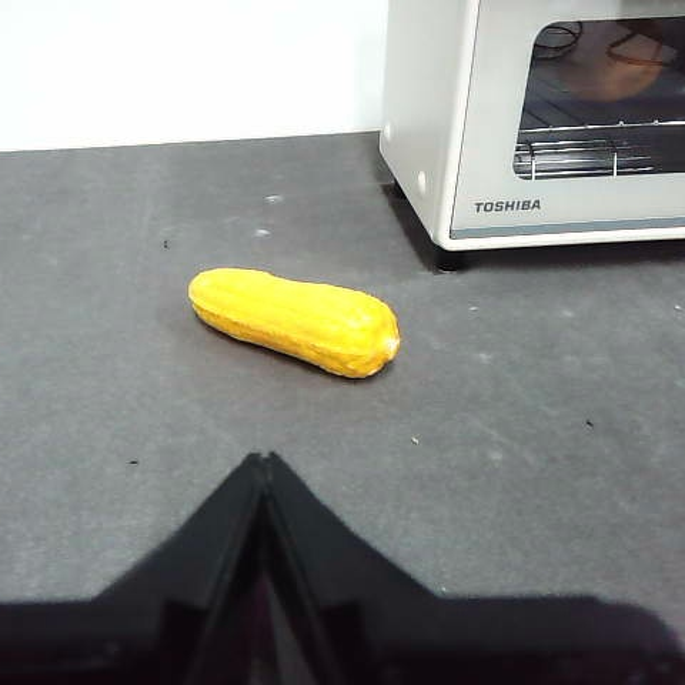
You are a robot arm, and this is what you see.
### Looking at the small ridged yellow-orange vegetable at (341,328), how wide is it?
About 0.040 metres.

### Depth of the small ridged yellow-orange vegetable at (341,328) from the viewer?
About 0.330 metres.

